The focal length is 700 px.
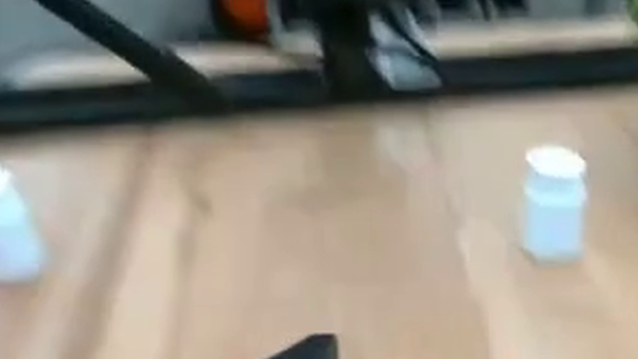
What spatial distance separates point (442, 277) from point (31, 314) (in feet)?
0.86

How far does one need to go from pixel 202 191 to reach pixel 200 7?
7.014 ft

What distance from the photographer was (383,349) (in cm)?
41.2

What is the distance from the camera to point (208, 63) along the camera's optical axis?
756 mm

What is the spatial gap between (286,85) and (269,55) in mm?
82

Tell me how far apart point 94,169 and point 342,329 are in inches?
11.79

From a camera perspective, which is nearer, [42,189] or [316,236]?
[316,236]

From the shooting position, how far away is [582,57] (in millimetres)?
705

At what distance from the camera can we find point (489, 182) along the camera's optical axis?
1.807 feet

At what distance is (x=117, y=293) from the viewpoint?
48.8cm

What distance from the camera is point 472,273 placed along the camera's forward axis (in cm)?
46.0

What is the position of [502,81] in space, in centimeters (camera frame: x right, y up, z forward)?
(18.1, 9.7, 67.6)

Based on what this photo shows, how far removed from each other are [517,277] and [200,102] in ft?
1.19

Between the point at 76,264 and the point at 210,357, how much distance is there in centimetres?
14.7

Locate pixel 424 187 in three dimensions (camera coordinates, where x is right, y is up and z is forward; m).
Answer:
(0.086, -0.006, 0.558)

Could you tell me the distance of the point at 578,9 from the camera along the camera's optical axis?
3.00m

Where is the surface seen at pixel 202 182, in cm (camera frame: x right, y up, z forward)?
(-9.1, -0.4, 59.9)

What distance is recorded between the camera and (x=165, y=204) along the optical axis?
1.890 feet

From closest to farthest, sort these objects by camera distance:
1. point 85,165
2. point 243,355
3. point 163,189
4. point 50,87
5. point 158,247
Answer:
point 243,355, point 158,247, point 163,189, point 85,165, point 50,87

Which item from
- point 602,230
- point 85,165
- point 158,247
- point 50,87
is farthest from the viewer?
point 50,87

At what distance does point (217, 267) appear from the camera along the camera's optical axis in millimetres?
501

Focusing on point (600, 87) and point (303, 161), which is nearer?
point (303, 161)
